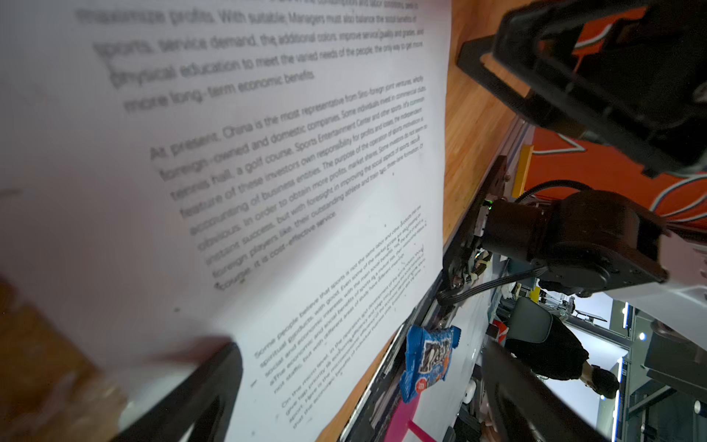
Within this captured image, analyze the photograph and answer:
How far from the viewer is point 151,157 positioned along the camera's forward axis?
66 mm

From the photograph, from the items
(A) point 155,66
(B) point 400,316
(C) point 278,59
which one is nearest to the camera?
(A) point 155,66

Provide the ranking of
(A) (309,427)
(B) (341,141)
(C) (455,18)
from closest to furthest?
(B) (341,141) < (A) (309,427) < (C) (455,18)

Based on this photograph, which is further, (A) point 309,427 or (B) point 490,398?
(A) point 309,427

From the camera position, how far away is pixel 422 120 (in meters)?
0.164

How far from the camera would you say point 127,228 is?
0.215 ft

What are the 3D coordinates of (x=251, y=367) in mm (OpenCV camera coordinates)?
(-46, 62, 106)

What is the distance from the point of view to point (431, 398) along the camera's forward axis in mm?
349

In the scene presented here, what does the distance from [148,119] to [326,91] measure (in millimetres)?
62

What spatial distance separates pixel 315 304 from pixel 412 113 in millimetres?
120

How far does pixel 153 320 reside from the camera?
74mm

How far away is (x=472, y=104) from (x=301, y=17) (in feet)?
0.616

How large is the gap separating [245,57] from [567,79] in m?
0.118

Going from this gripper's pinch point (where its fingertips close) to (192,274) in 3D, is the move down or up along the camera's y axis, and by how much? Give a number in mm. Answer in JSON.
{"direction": "up", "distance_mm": 32}

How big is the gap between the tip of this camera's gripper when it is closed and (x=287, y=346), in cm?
4.3

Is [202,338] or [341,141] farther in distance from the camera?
[341,141]

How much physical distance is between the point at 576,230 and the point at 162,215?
307mm

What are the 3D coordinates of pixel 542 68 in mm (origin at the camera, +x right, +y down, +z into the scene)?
(72, -53, 98)

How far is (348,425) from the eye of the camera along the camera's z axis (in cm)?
18.7

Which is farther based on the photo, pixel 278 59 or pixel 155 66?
pixel 278 59

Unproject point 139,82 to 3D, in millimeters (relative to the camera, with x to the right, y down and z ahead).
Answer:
(-54, -30, 61)

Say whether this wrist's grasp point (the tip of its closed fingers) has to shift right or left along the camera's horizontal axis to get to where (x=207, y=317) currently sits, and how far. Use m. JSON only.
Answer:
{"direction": "left", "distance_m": 0.052}

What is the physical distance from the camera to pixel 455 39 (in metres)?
0.175

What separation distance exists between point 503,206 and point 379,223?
21.3cm

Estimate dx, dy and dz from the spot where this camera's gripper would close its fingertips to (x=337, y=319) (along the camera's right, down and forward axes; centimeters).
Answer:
(-1.2, 0.8, 5.1)

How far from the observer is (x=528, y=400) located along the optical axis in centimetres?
6.8

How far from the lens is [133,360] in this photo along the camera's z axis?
0.073m
